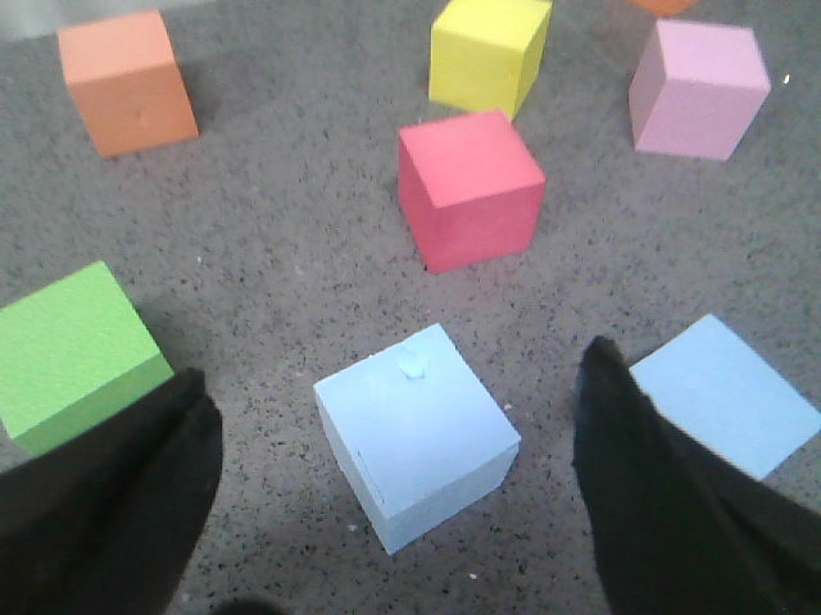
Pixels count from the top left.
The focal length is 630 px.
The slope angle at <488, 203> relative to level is 89°.
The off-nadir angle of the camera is 33°.
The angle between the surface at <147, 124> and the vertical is 2°.
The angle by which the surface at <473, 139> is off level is 1°.
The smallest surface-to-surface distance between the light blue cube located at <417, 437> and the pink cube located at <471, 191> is 6.7 cm.
